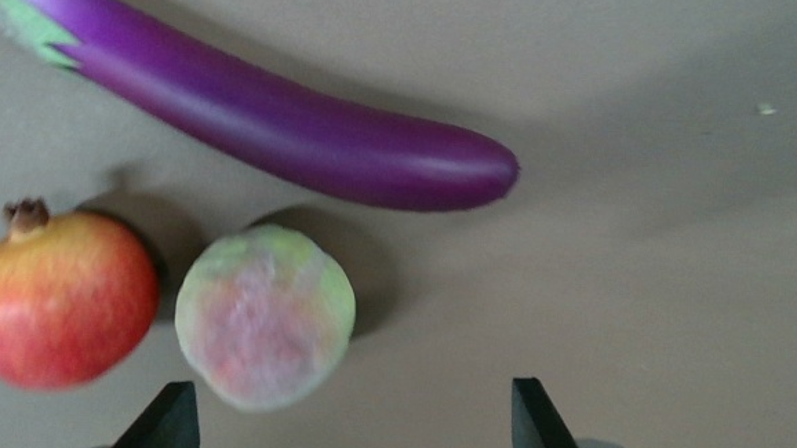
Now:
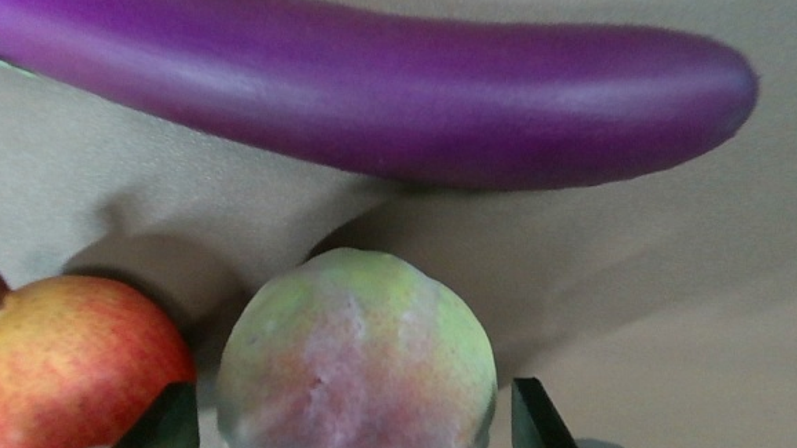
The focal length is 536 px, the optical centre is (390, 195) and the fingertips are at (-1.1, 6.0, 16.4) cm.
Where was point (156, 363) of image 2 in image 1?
[139, 279]
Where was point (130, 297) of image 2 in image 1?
[126, 234]
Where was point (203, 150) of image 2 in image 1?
[191, 146]
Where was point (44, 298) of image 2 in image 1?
[73, 226]
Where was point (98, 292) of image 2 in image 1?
[107, 228]
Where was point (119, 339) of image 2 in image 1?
[119, 259]
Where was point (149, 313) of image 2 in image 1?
[137, 248]
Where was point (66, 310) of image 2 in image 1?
[88, 236]
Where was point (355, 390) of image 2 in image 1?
[262, 306]
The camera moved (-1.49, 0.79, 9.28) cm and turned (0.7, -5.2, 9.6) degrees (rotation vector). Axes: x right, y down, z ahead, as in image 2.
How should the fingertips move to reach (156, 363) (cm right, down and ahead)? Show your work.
Same point in image 1: (139, 279)
Lens distortion: small
Corrected for the turn = (139, 279) rotated by (-0.7, 5.2, -9.6) degrees = (213, 318)
Shift in x = 213 − 156 = 57 px
Pixels from centre = 213 − 390 = -177 px
Depth = (focal length × move right − pixels from centre × move ahead) / shift = (536 × (-1.49) − (-177) × 9.28) / 57 = (-798.64 − (-1642.56)) / 57 = 843.92 / 57 = 14.8 cm
Right of the camera = (x − centre x) × depth / focal length = (156 − 390) × 14.8 / 536 = -6.5 cm
Down from the camera = (y − centre y) × depth / focal length = (363 − 195) × 14.8 / 536 = 4.6 cm
From the fingertips = (right, down, depth) − fingertips = (-6.5, 4.6, 14.8) − (-1.1, 6.0, 16.4) = (-5.4, -1.4, -1.6) cm
Between the fingers? no
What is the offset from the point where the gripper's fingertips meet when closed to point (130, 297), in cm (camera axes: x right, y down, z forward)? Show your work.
Same point in image 1: (126, 234)
Lens distortion: small
Corrected for the turn = (126, 234) rotated by (-0.7, 5.2, -9.6) degrees = (194, 277)
Shift in x = 194 − 130 = 64 px
Pixels from centre = 194 − 390 = -196 px
Depth = (focal length × move right − pixels from centre × move ahead) / shift = (536 × (-1.49) − (-196) × 9.28) / 64 = (-798.64 − (-1818.88)) / 64 = 1020.24 / 64 = 15.9 cm
Right of the camera = (x − centre x) × depth / focal length = (130 − 390) × 15.9 / 536 = -7.7 cm
Down from the camera = (y − centre y) × depth / focal length = (297 − 195) × 15.9 / 536 = 3.0 cm
From the fingertips = (right, down, depth) − fingertips = (-7.7, 3.0, 15.9) − (-1.1, 6.0, 16.4) = (-6.6, -3.0, -0.5) cm
Between the fingers? no
